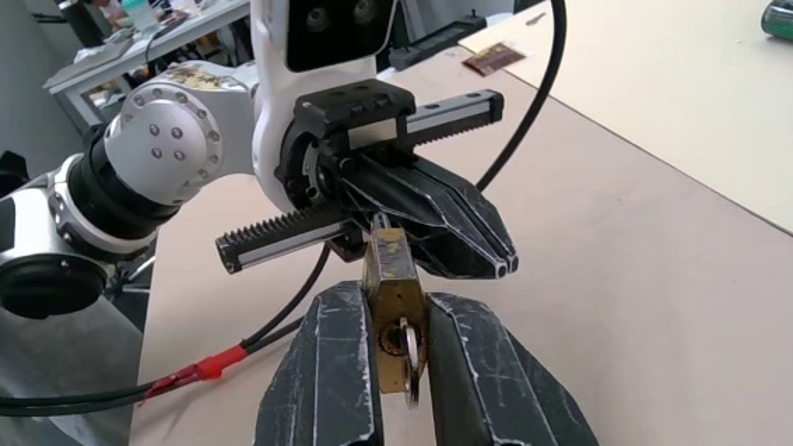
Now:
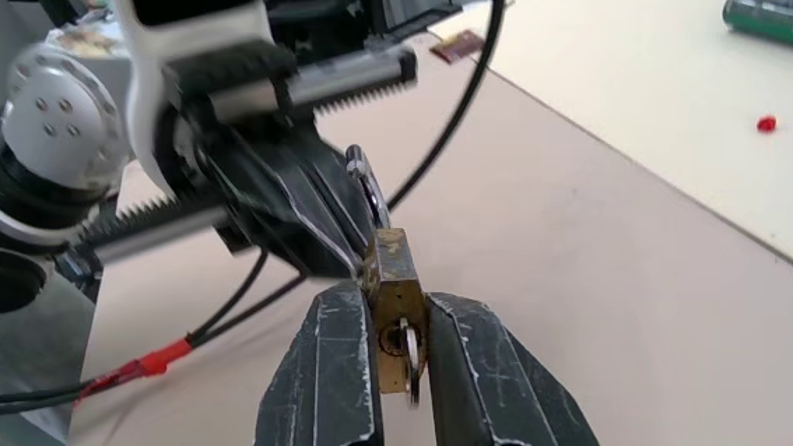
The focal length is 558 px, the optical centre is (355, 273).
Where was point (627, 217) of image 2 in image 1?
[673, 223]
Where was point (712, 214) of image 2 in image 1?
[760, 220]
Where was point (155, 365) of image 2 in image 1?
[212, 369]
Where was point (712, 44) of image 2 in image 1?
[750, 53]
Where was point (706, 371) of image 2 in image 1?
[763, 372]
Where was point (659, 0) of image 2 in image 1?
[692, 10]
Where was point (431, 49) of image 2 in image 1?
[464, 62]
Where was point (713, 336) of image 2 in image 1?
[769, 338]
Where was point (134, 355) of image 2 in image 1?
[192, 360]
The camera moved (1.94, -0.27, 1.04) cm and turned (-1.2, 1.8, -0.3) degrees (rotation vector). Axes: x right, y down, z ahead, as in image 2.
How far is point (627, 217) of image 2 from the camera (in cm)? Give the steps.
Match in image 1: (673, 223)
Lens distortion: small
Without the rotation = (673, 223) rotated by (1.2, -1.8, 0.3) degrees = (651, 214)
Disparity in x = 651 - 627 = 24 px
Pixels from centre = 651 - 355 = 296 px
Depth = (focal length · move right - pixels from centre · move ahead) / disparity = (558 · 1.94 - 296 · 1.04) / 24 = (1082.52 - 307.84) / 24 = 774.68 / 24 = 32.3 cm
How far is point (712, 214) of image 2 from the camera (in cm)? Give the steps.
Match in image 1: (760, 220)
Lens distortion: small
Without the rotation = (760, 220) rotated by (1.2, -1.8, 0.3) degrees = (735, 212)
Disparity in x = 735 - 712 = 23 px
Pixels from centre = 735 - 355 = 380 px
Depth = (focal length · move right - pixels from centre · move ahead) / disparity = (558 · 1.94 - 380 · 1.04) / 23 = (1082.52 - 395.2) / 23 = 687.32 / 23 = 29.9 cm
